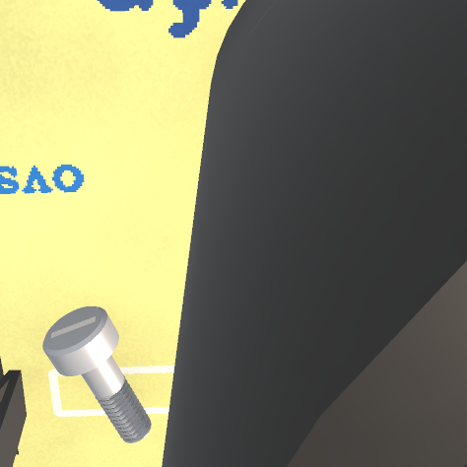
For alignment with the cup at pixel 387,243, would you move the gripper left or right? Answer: right
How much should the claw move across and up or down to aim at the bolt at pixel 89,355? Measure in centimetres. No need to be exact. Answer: left: 0, up: 2
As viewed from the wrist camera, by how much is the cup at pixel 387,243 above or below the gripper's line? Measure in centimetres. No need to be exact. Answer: up: 9
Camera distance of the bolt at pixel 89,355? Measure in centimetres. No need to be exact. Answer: 11
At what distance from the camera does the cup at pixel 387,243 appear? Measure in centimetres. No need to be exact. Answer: 1
